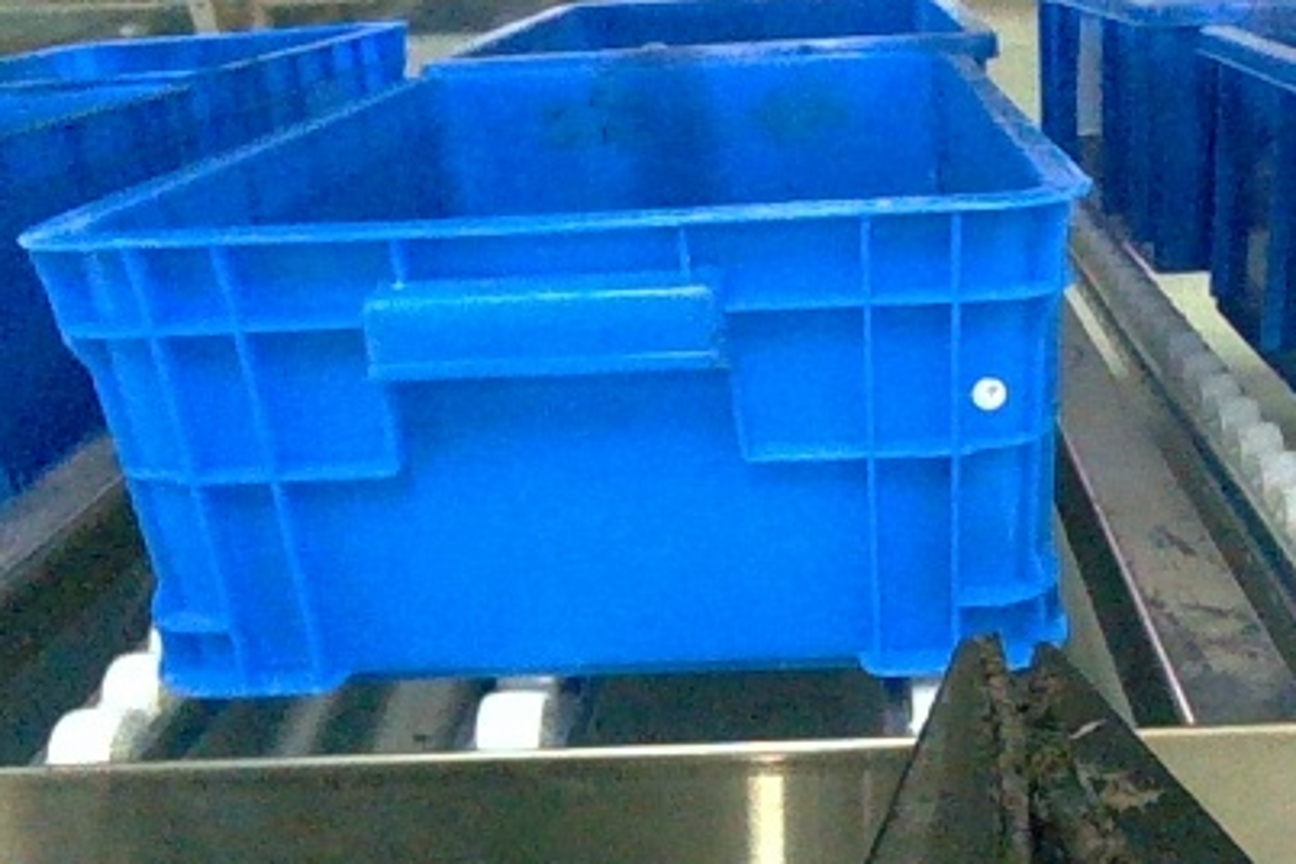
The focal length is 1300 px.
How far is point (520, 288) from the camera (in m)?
0.36
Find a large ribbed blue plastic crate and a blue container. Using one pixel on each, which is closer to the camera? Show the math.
Large ribbed blue plastic crate: pixel (685, 330), depth ≈ 36.1 cm
Blue container: pixel (1123, 75), depth ≈ 87.4 cm
Compare the depths: 36.1 < 87.4
Answer: large ribbed blue plastic crate
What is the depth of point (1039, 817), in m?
0.08
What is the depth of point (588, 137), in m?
0.78
